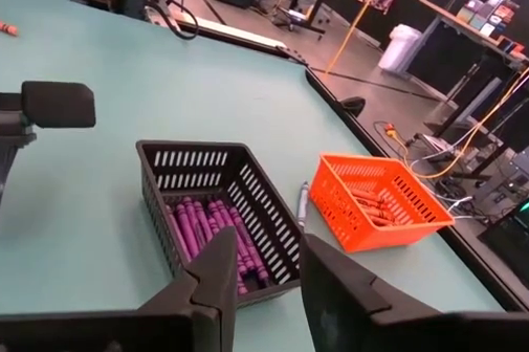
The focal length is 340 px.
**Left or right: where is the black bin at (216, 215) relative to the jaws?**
left

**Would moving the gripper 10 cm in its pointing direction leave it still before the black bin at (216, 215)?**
yes

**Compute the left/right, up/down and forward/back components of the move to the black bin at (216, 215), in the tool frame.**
3.4 cm to the left, 7.6 cm down, 18.9 cm forward

